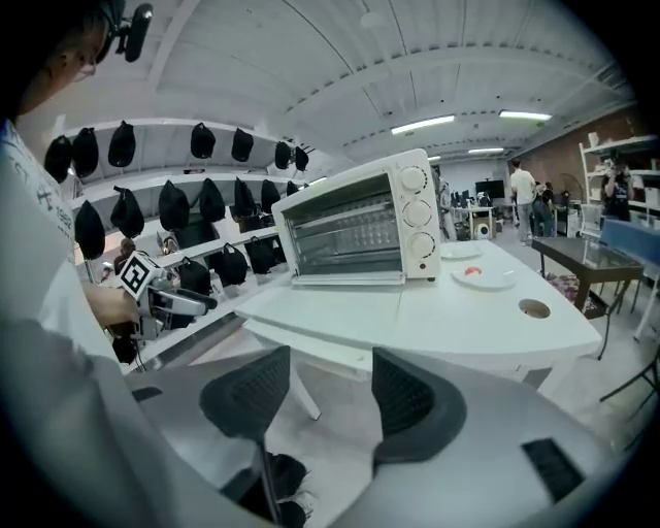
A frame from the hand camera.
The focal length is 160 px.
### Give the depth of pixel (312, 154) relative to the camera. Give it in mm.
Estimated at 3595 mm.

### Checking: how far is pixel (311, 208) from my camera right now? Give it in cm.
Maybe 44.3 cm.

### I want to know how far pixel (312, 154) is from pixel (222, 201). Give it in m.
Estimated: 3.887 m.

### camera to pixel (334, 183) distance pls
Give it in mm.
That's 319 mm.

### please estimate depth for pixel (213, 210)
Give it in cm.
It's about 72.5 cm away.

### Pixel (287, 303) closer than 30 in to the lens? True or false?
true

